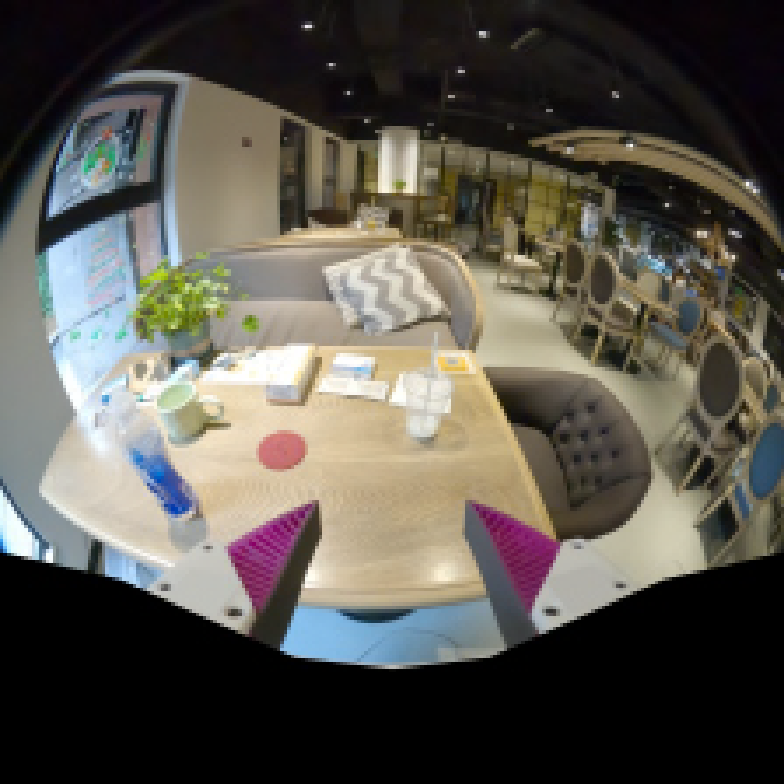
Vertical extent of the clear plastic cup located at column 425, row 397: 11.1 centimeters
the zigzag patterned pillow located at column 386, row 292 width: 38.7 centimeters
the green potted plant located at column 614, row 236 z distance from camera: 443.9 centimeters
